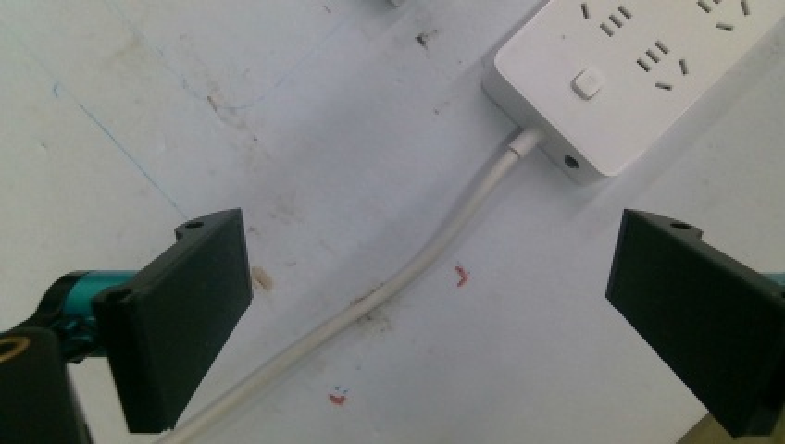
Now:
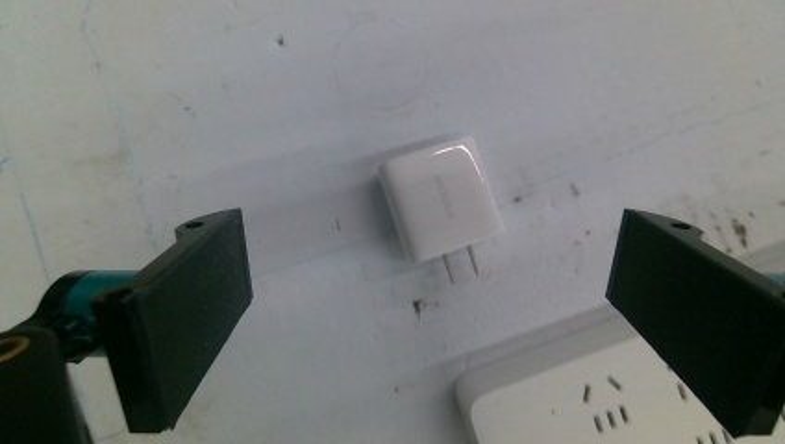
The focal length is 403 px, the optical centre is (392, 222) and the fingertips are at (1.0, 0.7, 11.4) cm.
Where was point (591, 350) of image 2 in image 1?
out of view
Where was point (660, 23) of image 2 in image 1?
out of view
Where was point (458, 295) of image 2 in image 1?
[450, 15]
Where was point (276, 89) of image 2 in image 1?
out of view
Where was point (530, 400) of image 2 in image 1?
[540, 36]
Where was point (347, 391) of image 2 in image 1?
[397, 130]
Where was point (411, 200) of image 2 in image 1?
out of view
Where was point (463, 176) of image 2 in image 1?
out of view
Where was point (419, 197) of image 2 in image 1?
out of view
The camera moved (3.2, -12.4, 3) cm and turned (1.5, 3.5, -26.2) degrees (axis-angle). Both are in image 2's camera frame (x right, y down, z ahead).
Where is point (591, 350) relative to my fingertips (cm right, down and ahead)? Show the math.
Same point in image 1: out of view, so can't triangulate
Depth ≈ 18.0 cm
Right of the camera = (x − centre x) × depth ÷ focal length = (591 − 392) × 18.0 ÷ 403 = 8.9 cm
Down from the camera = (y − centre y) × depth ÷ focal length = (350 − 222) × 18.0 ÷ 403 = 5.7 cm
Offset = (right, down, depth) − fingertips = (8.9, 5.7, 18.0) − (1.0, 0.7, 11.4) = (7.9, 5.0, 6.6) cm
Would the fingertips close on that exact spot? no
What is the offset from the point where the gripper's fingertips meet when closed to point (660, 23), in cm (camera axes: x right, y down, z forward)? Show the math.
Same point in image 1: out of view, so can't triangulate
Depth ≈ 22.3 cm
Right of the camera ≈ 15.0 cm
Down from the camera ≈ -11.2 cm
Offset = (right, down, depth) − fingertips = (15.0, -11.2, 22.3) − (1.0, 0.7, 11.4) = (14.0, -11.9, 10.9) cm
Would the fingertips close on that exact spot? no
